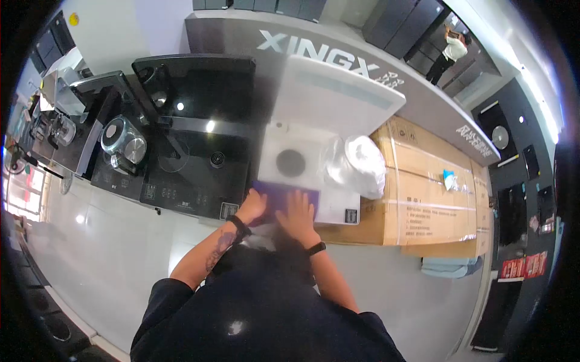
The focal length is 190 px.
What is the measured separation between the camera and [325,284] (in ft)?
1.411

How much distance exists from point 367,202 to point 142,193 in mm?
886

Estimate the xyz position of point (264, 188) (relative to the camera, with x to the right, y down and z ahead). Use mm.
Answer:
(-64, 36, 602)

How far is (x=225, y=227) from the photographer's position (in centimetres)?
43.4

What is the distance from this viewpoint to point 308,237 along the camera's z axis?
0.485 m

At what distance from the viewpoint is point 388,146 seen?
2.316 ft

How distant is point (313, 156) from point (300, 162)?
5.3 cm

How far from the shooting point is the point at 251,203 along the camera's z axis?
0.537 meters

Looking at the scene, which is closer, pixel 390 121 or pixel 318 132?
pixel 318 132

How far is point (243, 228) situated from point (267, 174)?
219 mm

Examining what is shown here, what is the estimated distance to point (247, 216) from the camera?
1.606 ft

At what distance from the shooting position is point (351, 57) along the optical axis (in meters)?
0.554

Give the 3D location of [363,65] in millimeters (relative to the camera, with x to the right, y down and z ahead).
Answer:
(302, -431, 572)

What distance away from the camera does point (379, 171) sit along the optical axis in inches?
17.74

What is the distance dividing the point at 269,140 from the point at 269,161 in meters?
0.074

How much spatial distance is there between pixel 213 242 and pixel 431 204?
2.918 ft

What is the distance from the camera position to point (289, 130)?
62.8cm

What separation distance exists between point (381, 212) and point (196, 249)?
63.9 centimetres

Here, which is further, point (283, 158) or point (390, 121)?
point (390, 121)

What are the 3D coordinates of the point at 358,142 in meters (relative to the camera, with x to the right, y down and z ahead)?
(0.212, -0.099, 0.500)
